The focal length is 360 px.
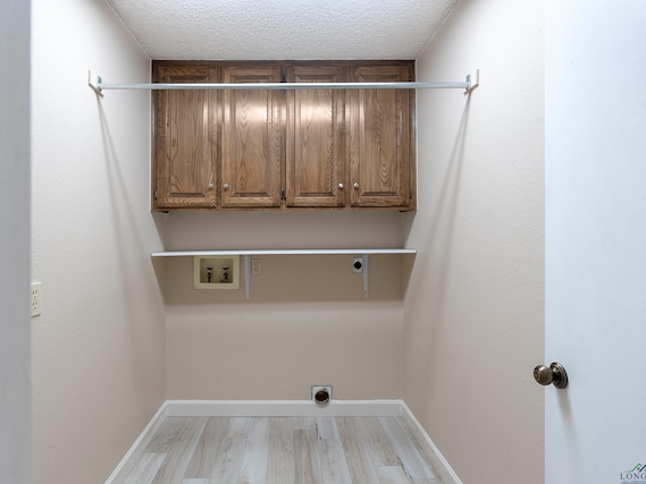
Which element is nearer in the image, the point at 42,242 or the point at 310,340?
the point at 42,242

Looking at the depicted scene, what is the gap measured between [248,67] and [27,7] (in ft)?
7.12

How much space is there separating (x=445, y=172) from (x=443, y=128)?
9.5 inches

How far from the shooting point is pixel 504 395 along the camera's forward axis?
1.37 meters

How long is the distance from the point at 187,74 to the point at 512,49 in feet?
6.18

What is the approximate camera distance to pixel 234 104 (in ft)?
7.52

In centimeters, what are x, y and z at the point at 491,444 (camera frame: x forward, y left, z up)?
(145, -66, -80)

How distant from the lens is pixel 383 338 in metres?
2.61

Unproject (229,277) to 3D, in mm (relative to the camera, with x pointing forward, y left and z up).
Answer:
(2555, 668, -251)

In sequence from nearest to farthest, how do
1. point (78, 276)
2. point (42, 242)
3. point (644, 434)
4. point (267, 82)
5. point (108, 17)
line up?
point (644, 434) < point (42, 242) < point (78, 276) < point (108, 17) < point (267, 82)

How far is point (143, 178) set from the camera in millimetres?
2165

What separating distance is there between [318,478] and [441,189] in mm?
1646

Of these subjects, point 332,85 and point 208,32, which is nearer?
point 332,85

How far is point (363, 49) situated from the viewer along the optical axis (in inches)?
87.1

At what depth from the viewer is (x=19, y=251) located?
317mm

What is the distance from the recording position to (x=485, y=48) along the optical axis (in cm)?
150

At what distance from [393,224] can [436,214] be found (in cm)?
62

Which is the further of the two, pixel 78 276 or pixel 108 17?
pixel 108 17

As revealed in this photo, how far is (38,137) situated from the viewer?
120cm

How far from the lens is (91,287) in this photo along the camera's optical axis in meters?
1.54

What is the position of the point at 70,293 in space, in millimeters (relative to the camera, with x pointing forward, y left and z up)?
(1389, 998, -202)

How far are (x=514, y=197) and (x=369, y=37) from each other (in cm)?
135

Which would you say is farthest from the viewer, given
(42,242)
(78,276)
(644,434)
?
(78,276)
